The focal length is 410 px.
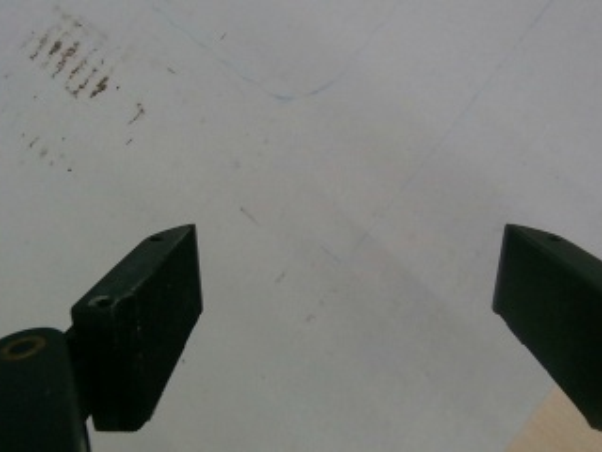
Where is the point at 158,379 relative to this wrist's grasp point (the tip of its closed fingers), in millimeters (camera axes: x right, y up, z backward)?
(-38, -23, 34)

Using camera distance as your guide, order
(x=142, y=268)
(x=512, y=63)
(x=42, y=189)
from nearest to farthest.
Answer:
(x=142, y=268) < (x=512, y=63) < (x=42, y=189)

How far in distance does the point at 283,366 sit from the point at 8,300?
6.68 inches

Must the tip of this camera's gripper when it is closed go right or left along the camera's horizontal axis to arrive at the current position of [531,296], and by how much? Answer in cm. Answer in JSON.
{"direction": "right", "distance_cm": 3.9}

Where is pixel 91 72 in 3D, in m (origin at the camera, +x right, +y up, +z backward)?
(-0.135, 0.099, -0.264)

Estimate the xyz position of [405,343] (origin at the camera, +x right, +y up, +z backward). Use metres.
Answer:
(0.055, -0.062, -0.215)

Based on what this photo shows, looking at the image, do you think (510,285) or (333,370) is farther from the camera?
(333,370)

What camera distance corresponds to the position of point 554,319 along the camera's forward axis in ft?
0.267

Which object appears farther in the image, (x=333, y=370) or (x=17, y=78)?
(x=17, y=78)

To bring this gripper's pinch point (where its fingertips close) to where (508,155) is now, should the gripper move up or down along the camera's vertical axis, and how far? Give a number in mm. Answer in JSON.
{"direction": "up", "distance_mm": 46}

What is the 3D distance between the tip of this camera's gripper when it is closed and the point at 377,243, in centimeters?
11.7

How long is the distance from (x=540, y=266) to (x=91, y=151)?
254mm

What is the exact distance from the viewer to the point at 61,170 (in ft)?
0.838

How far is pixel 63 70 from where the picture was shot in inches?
10.52

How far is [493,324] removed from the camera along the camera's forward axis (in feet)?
0.691

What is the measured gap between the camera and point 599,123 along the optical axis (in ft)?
0.724

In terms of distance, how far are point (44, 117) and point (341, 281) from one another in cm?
21.5

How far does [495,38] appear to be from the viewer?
0.236 meters

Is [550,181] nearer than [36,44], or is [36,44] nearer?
[550,181]

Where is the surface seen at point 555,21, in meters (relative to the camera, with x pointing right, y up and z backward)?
(0.148, 0.119, -0.233)

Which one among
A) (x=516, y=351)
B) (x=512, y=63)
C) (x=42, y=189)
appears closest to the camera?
(x=516, y=351)

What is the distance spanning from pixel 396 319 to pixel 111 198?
18.0 centimetres

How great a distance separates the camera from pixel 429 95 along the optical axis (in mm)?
235

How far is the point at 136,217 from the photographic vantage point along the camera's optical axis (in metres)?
0.244

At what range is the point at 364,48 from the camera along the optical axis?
0.245 meters

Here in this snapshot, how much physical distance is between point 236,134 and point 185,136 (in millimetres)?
32

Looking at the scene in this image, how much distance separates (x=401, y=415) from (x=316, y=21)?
23.1 cm
